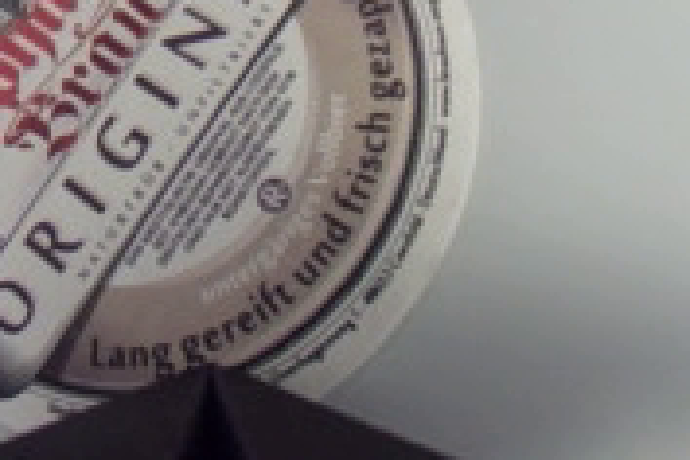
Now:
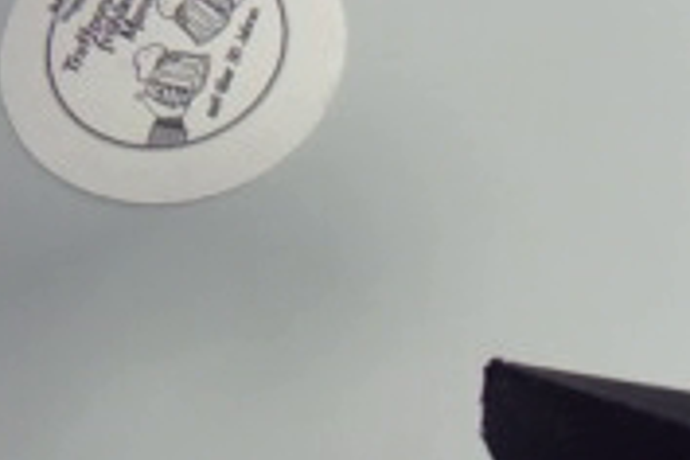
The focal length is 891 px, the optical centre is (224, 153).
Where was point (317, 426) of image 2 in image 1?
out of view
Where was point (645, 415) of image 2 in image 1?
on the gripper
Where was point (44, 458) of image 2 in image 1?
out of view
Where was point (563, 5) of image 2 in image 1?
out of view
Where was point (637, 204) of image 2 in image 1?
out of view
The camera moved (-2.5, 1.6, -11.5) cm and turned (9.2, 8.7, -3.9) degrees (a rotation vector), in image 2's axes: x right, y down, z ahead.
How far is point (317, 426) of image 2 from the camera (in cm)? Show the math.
In image 1: out of view, so can't triangulate
Depth by eye ≈ 20.8 cm
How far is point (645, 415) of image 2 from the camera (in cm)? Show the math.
In image 1: it moves with the camera, so can't triangulate
Depth by eye ≈ 7.5 cm
